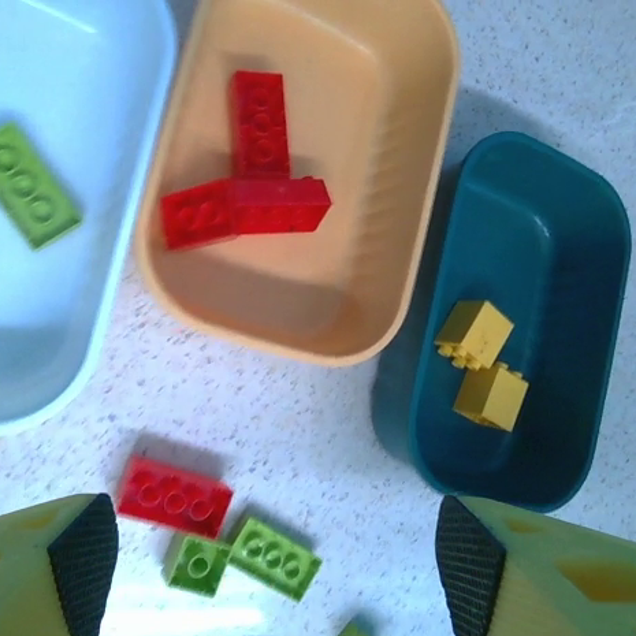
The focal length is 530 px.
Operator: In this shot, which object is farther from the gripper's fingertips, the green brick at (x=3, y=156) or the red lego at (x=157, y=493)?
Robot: green brick
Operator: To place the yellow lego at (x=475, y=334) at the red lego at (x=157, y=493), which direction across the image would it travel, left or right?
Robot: left
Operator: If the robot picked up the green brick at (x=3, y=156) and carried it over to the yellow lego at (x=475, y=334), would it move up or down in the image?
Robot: down
